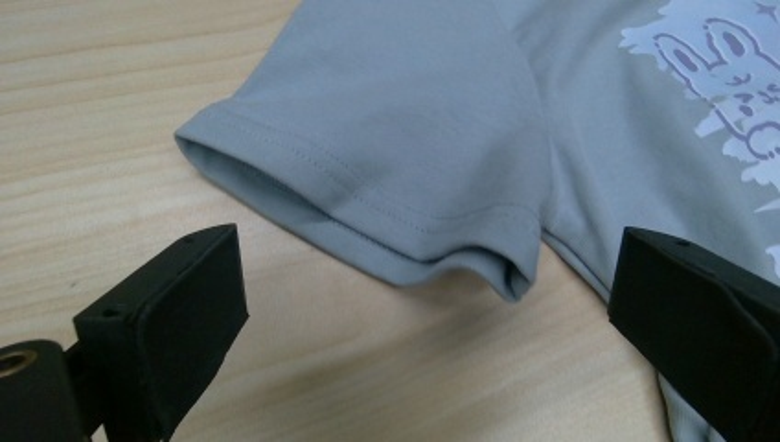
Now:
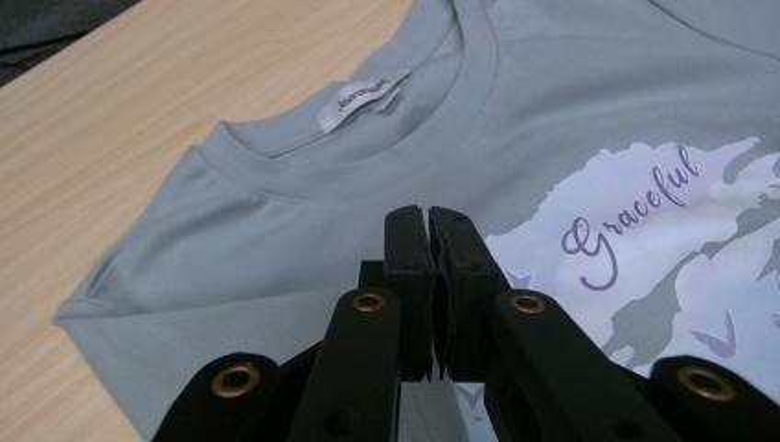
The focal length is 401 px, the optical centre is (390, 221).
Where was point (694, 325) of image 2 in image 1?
out of view
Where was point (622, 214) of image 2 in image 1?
out of view
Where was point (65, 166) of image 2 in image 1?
out of view
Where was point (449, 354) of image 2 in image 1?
on the gripper
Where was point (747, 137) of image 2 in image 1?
out of view
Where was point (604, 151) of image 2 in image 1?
out of view
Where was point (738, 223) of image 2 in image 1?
out of view
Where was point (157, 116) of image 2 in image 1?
out of view
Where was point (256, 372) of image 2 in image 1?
on the gripper
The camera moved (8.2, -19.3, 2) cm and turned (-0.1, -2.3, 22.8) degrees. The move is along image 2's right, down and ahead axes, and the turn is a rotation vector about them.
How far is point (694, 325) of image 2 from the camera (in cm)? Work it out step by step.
Match in image 1: out of view, so can't triangulate
Depth ~ 15.8 cm
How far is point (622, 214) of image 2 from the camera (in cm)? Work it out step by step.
Match in image 1: out of view, so can't triangulate
Depth ~ 17.6 cm
